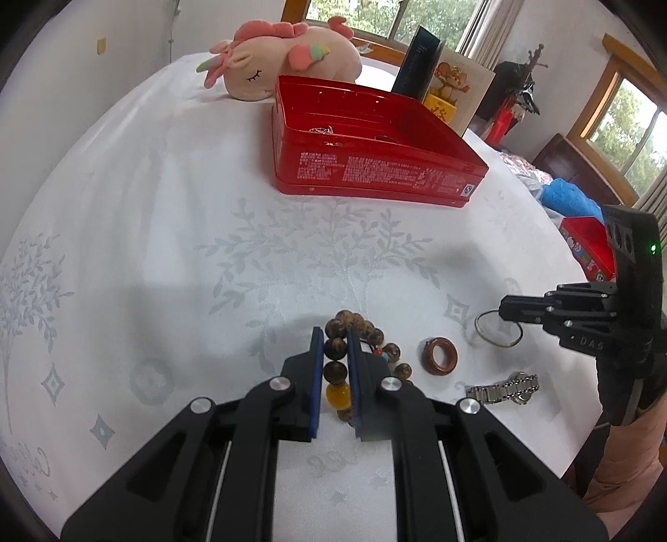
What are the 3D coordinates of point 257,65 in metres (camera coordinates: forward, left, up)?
(0.294, 0.124, 0.333)

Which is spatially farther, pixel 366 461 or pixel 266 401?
pixel 366 461

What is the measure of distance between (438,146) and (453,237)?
0.590 feet

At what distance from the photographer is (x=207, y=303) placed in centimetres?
15.9

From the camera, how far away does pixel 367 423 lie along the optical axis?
6.3 cm

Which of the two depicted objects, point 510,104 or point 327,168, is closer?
point 327,168

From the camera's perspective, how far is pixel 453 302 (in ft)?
0.69

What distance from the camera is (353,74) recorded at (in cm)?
39.6

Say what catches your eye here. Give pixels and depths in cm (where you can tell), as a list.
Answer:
- steel watch (502, 388): 16.4 cm
- open red tin (366, 166): 22.7 cm
- brown bead bracelet (336, 348)
- reddish-brown ring (438, 357)
- white patterned tablecloth (167, 250): 17.2 cm
- dark box (417, 62): 31.9 cm

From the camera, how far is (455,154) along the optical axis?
31.1 centimetres

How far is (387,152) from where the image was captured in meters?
0.22

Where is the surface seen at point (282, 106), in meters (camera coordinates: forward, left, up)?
(0.213, 0.053, 0.167)

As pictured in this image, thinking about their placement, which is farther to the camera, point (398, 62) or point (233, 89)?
point (398, 62)

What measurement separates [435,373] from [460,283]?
0.10m

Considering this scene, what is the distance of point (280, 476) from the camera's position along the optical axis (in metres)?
0.11

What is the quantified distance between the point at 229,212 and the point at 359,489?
23.2cm

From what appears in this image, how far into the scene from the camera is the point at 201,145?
0.26 m

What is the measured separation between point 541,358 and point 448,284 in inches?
5.70
